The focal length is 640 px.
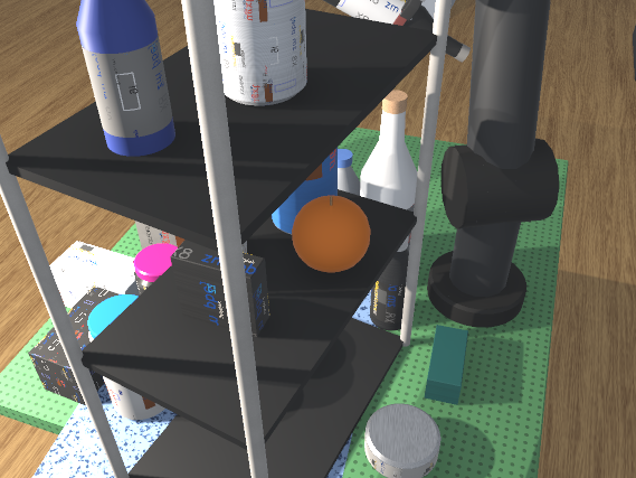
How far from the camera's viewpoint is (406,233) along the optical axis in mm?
714

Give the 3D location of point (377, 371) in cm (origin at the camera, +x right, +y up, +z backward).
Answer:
(7.6, -17.0, -83.2)

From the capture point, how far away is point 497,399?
2.655ft

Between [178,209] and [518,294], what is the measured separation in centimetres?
62.7

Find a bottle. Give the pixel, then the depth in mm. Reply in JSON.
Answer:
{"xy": [376, 1], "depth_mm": 1159}

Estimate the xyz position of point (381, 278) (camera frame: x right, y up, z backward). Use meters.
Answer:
(0.083, -0.051, -0.842)

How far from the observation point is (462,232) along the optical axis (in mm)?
855

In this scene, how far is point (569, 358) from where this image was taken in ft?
6.18

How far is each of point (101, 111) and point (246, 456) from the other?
0.46 m

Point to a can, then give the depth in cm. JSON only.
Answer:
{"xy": [401, 442], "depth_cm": 72.2}

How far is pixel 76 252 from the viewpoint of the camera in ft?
2.99

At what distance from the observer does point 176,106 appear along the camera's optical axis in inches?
19.74

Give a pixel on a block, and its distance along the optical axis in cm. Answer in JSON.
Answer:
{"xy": [446, 365], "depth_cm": 80.2}

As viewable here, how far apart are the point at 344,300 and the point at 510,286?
37.2 centimetres

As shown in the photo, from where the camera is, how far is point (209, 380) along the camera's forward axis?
1.837 ft

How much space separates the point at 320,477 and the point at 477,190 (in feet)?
1.24

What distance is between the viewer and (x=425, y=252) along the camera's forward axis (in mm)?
1024
